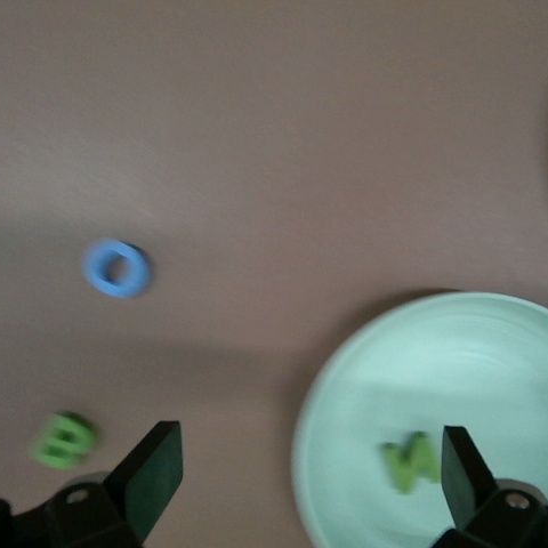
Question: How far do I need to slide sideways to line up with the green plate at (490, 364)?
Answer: 4.0 in right

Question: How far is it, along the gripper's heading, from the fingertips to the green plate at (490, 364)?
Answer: 4.2 in

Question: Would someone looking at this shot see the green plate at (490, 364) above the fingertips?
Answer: yes

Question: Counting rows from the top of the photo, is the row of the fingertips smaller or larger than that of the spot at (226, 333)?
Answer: larger

